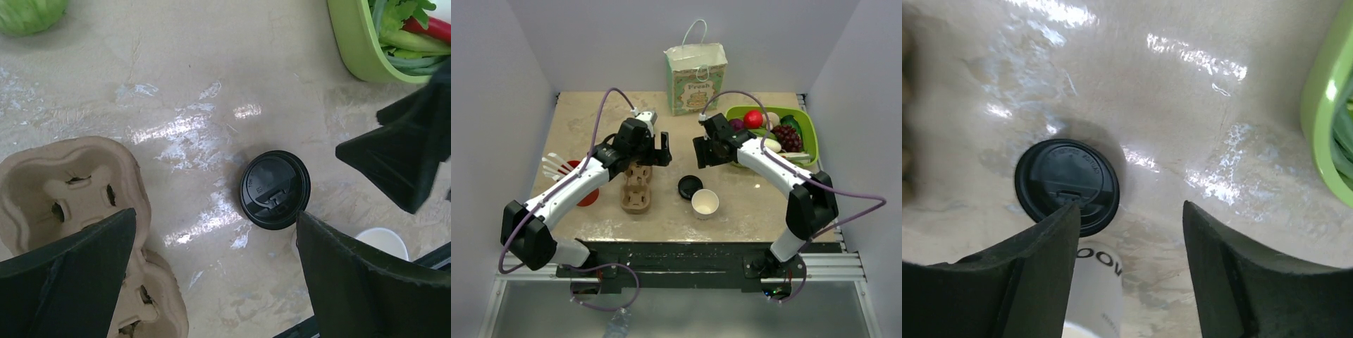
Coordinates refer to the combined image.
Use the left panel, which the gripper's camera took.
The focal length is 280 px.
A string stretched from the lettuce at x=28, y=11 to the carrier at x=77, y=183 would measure 6 inches.
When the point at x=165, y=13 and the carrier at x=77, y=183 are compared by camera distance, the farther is the point at x=165, y=13.
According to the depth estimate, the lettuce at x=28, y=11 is 9 inches from the camera.
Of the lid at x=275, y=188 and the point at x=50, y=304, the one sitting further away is the lid at x=275, y=188.
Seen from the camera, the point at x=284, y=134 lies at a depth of 14 inches.
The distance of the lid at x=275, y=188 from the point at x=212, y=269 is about 5 inches.
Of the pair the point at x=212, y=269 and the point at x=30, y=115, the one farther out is the point at x=212, y=269.
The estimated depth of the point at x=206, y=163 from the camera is 13 inches.
